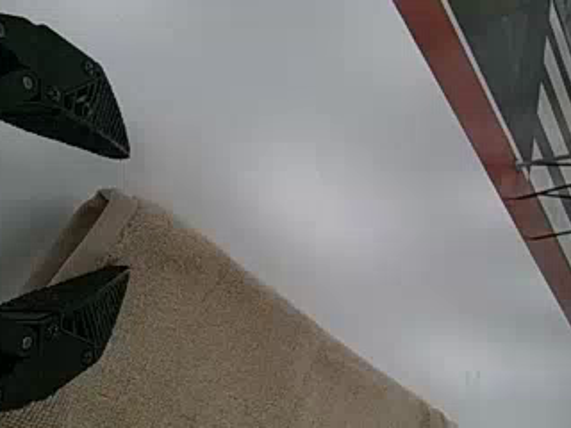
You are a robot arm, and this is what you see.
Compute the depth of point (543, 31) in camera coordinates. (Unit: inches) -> It's about 186.5 in away.
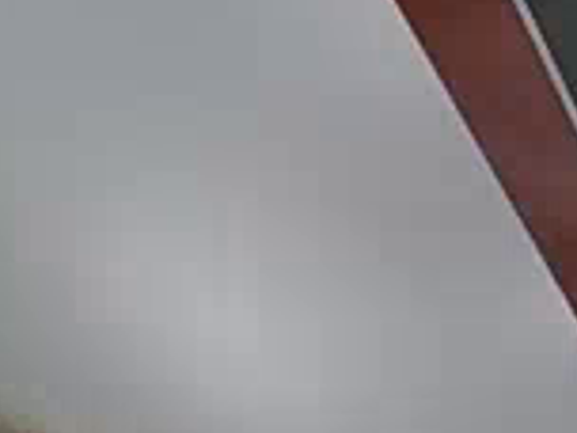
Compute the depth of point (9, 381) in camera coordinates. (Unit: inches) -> It's about 10.7 in away.
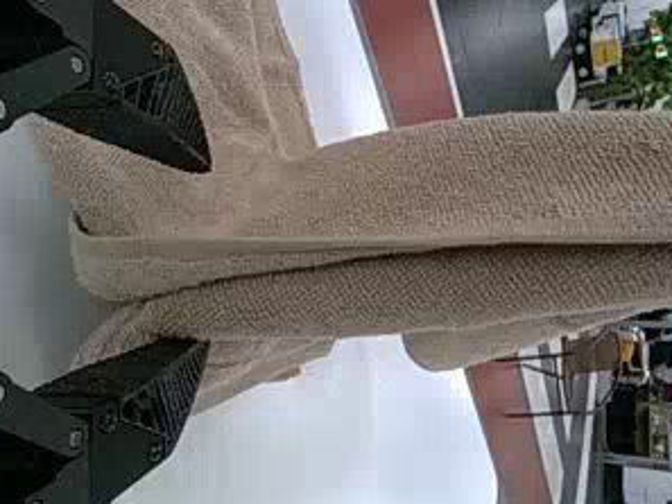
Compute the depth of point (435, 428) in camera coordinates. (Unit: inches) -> It's about 20.9 in away.
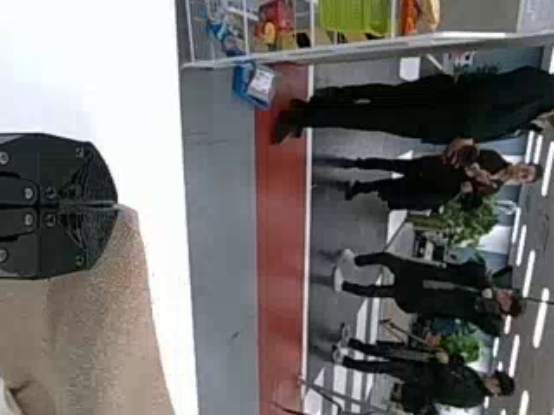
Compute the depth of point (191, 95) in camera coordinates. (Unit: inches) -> It's about 69.3 in away.
